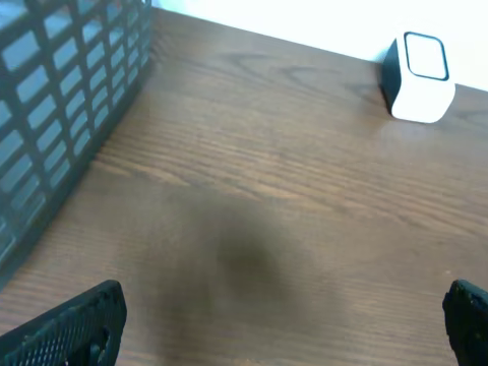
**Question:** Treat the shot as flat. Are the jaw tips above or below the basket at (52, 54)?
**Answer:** The jaw tips appear below the basket at (52, 54) in the shot.

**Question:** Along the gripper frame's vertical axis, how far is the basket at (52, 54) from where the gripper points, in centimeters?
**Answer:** Shift 5.4 centimeters up.

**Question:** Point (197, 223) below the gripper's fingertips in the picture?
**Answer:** No.

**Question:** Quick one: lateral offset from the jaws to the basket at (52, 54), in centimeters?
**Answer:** From here, 14.8 centimeters to the left.

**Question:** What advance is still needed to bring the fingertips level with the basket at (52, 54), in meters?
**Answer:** Around 0.154 meters to go.

